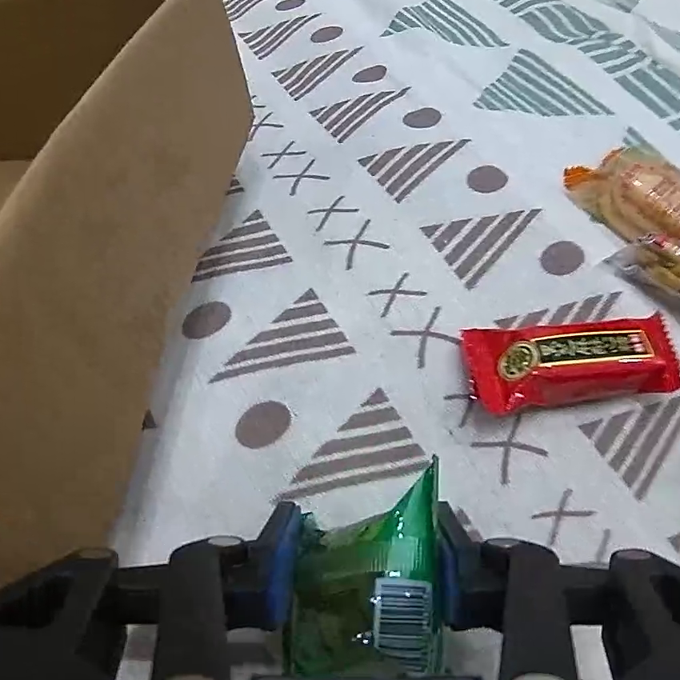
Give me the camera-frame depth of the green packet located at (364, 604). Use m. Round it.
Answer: Roughly 0.12m.
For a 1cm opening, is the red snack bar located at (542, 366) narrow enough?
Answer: No.
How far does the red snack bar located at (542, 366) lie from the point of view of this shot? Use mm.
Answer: Roughly 173mm.
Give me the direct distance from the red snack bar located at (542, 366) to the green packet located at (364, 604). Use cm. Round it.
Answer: Roughly 9cm.
